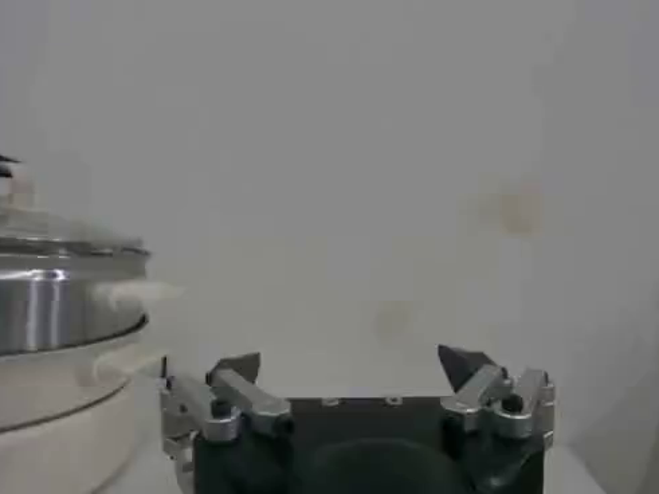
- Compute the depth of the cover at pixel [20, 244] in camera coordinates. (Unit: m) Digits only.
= 0.336
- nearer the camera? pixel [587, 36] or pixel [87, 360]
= pixel [87, 360]
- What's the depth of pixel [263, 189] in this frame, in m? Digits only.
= 0.679
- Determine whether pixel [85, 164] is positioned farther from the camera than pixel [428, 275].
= yep
